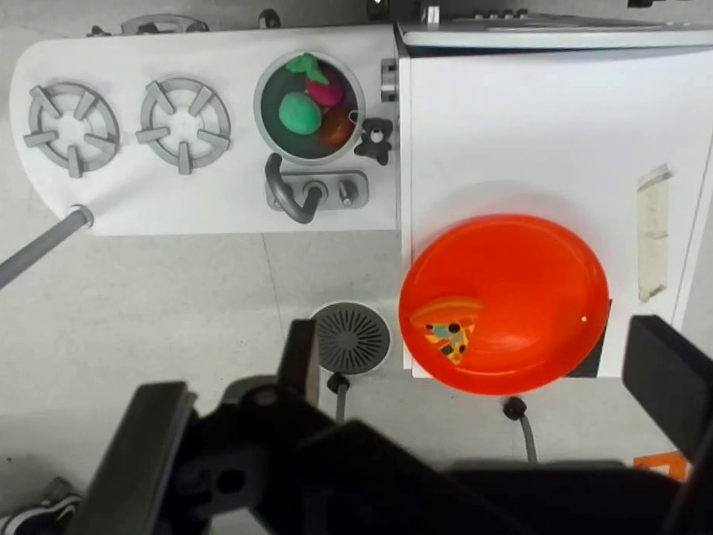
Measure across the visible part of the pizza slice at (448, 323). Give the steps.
True size ≈ 5.8 cm
Endpoints: (431, 343), (471, 298)
Apparent size = √((471 - 431)² + (343 - 298)²) = 60 px
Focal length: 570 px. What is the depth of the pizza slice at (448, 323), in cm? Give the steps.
Distance = focal length × true size / apparent size = 570 × 5.8 / 60 = 55.1 cm
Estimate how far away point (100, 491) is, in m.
0.088
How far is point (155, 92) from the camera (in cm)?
80.7
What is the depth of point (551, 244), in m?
0.484
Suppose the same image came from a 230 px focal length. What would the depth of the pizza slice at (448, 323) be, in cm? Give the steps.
Distance = focal length × true size / apparent size = 230 × 5.8 / 60 = 22.2 cm
